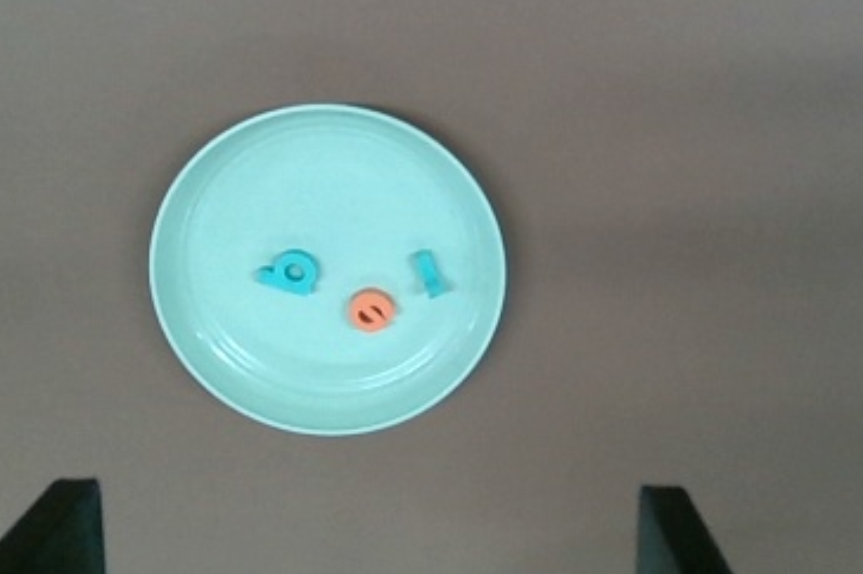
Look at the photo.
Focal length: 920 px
Question: How far to the side of the end effector does the round medium-blue plastic plate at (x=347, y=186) lie, in millimetres?
Answer: left: 38 millimeters

Question: Give the along-axis distance from the fingertip plane to the round medium-blue plastic plate. Answer in millimetres.
Answer: 358 millimeters

